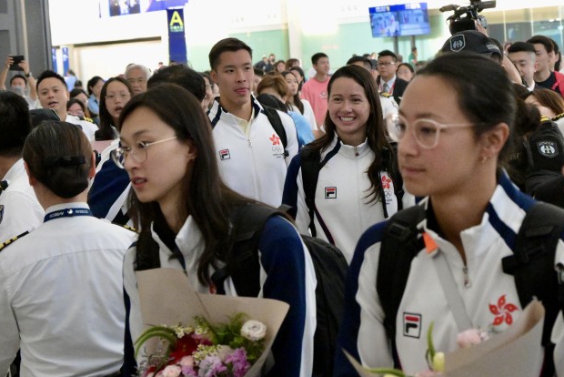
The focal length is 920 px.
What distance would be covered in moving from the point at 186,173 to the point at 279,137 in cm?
277

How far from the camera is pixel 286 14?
26.5 m

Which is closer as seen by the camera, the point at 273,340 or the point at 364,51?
the point at 273,340

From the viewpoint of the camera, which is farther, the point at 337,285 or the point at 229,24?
the point at 229,24

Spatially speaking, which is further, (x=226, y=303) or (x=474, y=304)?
(x=226, y=303)

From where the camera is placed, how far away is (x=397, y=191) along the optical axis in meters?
4.17

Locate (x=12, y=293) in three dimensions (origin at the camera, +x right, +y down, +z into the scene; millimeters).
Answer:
(-759, 296, 2624)

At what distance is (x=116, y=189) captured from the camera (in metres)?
4.35

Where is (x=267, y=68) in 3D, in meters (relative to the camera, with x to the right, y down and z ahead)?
(-0.28, -2.41, 18.67)

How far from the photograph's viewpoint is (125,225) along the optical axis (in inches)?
162

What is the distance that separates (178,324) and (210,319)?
0.25ft

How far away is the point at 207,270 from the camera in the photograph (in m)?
2.28

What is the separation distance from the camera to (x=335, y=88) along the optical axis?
435 centimetres

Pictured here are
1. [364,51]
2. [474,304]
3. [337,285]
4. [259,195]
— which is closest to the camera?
[474,304]

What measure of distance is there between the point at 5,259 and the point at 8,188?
30.4 inches

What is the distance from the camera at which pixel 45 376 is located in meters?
2.61

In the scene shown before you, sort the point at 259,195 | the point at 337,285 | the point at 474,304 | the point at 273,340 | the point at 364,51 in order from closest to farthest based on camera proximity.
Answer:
1. the point at 474,304
2. the point at 273,340
3. the point at 337,285
4. the point at 259,195
5. the point at 364,51

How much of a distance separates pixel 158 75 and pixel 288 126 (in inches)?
32.0

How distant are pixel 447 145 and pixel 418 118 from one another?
0.26ft

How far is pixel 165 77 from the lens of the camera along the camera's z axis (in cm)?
505

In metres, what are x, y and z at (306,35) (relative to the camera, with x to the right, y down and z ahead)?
(0.69, -4.36, 26.28)

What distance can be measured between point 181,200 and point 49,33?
38.2ft

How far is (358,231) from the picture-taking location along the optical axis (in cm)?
415
